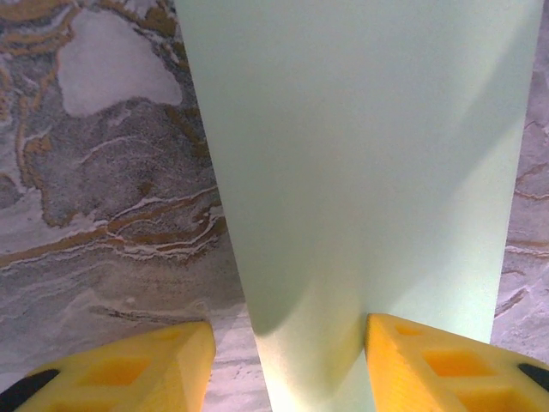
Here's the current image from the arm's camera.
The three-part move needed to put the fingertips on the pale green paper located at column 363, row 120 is 0.017 meters right, 0.057 meters up and 0.007 meters forward.
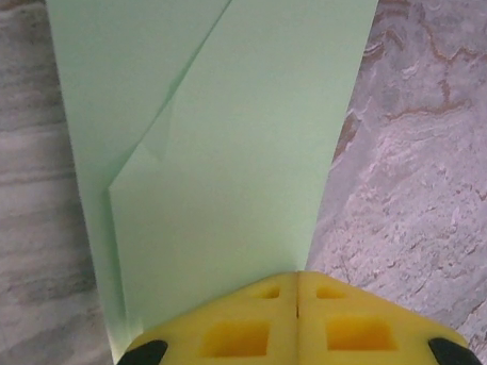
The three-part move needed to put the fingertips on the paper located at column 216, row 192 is 0.015 meters left, 0.028 meters up and 0.001 meters back.
